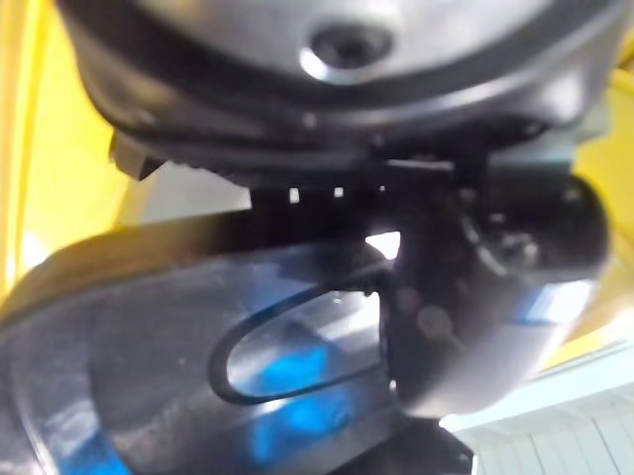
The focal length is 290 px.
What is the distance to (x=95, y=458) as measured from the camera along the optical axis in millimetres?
83

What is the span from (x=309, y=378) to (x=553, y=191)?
8.8 cm

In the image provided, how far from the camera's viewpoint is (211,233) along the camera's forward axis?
79mm

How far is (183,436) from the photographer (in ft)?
0.309

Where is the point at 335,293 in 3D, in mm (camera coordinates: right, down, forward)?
(2, 13, 93)

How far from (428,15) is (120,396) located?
11.1cm

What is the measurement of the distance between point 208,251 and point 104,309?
0.027 m

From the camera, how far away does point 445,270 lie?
2.37 inches

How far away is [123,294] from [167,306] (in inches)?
0.40

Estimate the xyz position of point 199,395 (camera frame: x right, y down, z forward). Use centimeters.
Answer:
(-4.0, 4.4, 9.1)

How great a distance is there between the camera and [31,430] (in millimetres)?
73

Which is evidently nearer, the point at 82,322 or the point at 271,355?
the point at 82,322

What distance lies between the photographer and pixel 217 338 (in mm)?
85

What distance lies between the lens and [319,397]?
0.354 feet

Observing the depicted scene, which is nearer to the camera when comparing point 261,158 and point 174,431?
point 261,158

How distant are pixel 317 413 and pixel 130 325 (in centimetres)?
7.1

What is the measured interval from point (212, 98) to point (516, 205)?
5.6 centimetres

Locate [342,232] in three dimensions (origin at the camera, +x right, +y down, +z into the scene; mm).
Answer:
(4, -6, 88)

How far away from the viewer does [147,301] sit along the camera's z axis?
0.074 m

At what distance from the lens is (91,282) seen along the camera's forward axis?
69 millimetres
